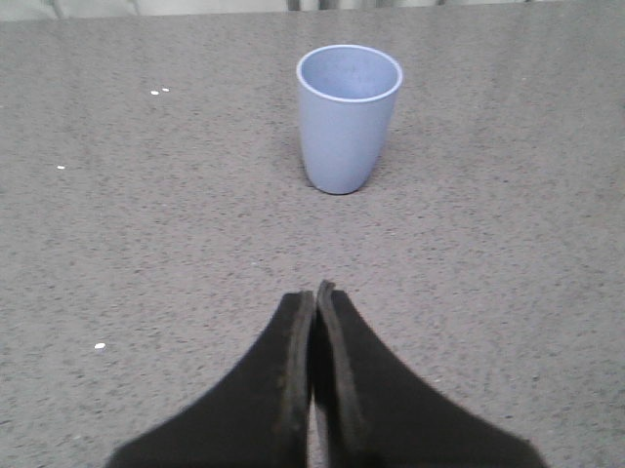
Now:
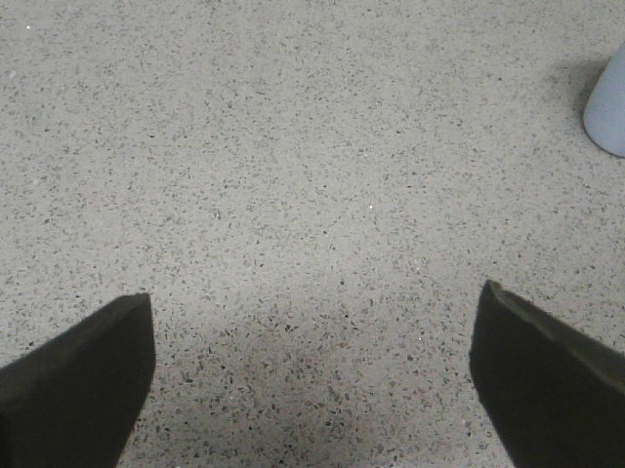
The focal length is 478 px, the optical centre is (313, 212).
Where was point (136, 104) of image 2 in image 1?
[212, 191]
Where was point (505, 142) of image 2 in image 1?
[511, 228]
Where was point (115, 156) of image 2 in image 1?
[194, 226]
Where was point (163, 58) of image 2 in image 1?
[235, 160]
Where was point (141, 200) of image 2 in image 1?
[211, 258]
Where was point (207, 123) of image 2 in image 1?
[266, 205]
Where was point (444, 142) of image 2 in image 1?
[459, 226]
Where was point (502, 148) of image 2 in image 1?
[509, 232]
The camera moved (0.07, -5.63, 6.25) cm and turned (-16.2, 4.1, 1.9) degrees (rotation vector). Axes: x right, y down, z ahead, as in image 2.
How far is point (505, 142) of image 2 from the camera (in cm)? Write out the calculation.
In image 1: (511, 228)
Lens distortion: small
Corrected for the turn = (511, 228) rotated by (16.2, -4.1, -1.9) degrees = (476, 86)
Shift in y = 86 - 142 = -56 px
Pixels from centre = 86 - 212 = -126 px
Depth = (focal length × move down - pixels from centre × move ahead) / shift = (478 × (-5.63) - (-126) × 6.25) / (-56) = (-2691.14 - (-787.5)) / (-56) = -1903.64 / (-56) = 34.0 cm
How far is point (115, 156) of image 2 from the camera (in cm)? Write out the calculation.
In image 1: (194, 226)
Lens distortion: small
Corrected for the turn = (194, 226) rotated by (16.2, -4.1, -1.9) degrees = (151, 92)
Shift in y = 92 - 156 = -64 px
Pixels from centre = 92 - 212 = -120 px
Depth = (focal length × move down - pixels from centre × move ahead) / shift = (478 × (-5.63) - (-120) × 6.25) / (-64) = (-2691.14 - (-750)) / (-64) = -1941.14 / (-64) = 30.3 cm
